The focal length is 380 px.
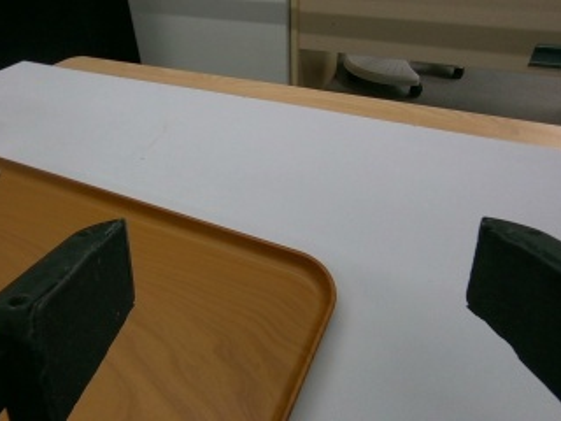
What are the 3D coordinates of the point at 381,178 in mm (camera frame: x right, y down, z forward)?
(86, -28, 330)

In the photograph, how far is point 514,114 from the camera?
1472mm

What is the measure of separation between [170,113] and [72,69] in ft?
0.910

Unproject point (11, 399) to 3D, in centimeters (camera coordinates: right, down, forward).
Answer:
(-4.5, 3.2, 6.1)

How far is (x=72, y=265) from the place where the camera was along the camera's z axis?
0.070m

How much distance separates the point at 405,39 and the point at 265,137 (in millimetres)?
1021

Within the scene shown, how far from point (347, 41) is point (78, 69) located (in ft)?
3.098

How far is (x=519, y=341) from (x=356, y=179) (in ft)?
0.817

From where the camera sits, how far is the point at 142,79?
534mm

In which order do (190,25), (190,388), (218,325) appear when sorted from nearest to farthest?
(190,388), (218,325), (190,25)

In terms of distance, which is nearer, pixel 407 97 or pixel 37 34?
pixel 37 34

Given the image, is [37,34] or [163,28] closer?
[37,34]

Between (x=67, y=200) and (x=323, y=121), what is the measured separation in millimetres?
260

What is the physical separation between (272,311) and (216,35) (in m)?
1.425

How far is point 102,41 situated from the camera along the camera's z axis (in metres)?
1.248

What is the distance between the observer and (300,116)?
16.45 inches

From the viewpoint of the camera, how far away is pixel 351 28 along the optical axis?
124.5cm

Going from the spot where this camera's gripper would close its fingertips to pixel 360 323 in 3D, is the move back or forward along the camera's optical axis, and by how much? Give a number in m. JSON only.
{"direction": "forward", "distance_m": 0.109}

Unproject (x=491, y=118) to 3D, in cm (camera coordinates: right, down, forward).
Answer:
(23.0, -10.0, 42.3)

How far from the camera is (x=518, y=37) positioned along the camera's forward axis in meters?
1.088

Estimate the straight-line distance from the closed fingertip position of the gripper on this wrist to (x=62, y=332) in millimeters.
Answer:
65

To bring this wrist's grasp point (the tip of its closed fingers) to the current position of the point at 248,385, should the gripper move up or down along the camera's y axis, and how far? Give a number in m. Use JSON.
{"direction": "down", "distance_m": 0.080}

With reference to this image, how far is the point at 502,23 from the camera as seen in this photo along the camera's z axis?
1.081 m

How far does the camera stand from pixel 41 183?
0.328 metres

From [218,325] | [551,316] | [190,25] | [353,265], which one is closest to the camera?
[551,316]

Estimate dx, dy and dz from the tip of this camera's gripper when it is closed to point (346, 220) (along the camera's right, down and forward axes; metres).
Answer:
(0.045, -0.001, 0.176)

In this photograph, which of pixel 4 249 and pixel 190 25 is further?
pixel 190 25
